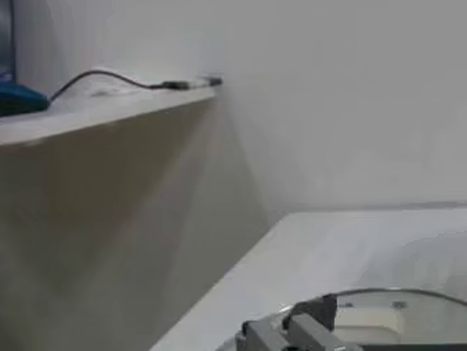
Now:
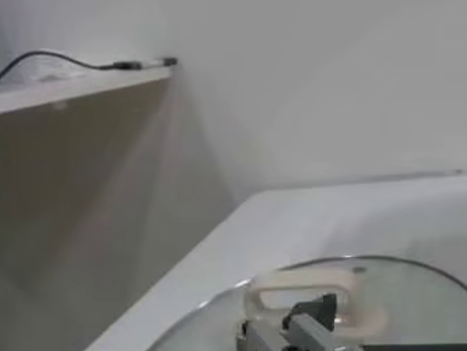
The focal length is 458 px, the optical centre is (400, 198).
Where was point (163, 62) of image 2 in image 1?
[209, 82]
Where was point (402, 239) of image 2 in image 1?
[440, 272]
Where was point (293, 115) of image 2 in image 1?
[332, 138]
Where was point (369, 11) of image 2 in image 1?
[413, 40]
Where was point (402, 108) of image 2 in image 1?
[441, 136]
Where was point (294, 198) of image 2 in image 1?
[329, 221]
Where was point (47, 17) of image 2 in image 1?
[102, 35]
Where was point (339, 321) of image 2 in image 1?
out of view
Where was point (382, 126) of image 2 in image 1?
[419, 153]
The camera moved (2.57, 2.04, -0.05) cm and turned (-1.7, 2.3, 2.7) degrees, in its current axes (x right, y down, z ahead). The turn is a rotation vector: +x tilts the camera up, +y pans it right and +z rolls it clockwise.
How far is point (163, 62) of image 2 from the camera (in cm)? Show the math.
Match in image 1: (209, 82)
Lens distortion: small
Corrected for the turn = (209, 82) rotated by (1.7, -2.3, -2.7) degrees = (180, 75)
Shift in x = 180 - 163 = 17 px
Pixels from centre = 180 - 400 = -220 px
Depth = (focal length * move right - pixels from centre * move ahead) / shift = (458 * 2.57 - (-220) * (-0.05)) / 17 = (1177.06 - 11) / 17 = 1166.06 / 17 = 68.6 cm
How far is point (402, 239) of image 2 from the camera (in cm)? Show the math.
Match in image 1: (440, 272)
Lens distortion: small
Corrected for the turn = (440, 272) rotated by (1.7, -2.3, -2.7) degrees = (424, 256)
Shift in x = 424 - 402 = 22 px
Pixels from centre = 424 - 400 = 24 px
Depth = (focal length * move right - pixels from centre * move ahead) / shift = (458 * 2.57 - 24 * (-0.05)) / 22 = (1177.06 - (-1.2)) / 22 = 1178.26 / 22 = 53.6 cm
